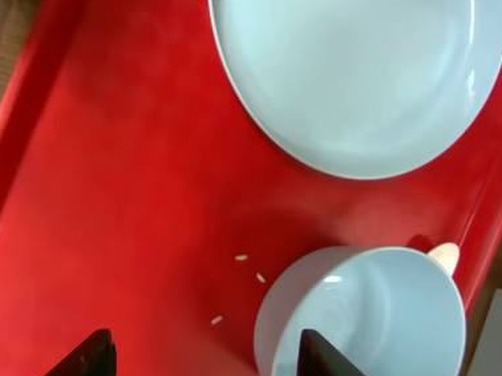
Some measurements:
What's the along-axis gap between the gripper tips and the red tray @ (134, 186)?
The red tray is 5 inches ahead.

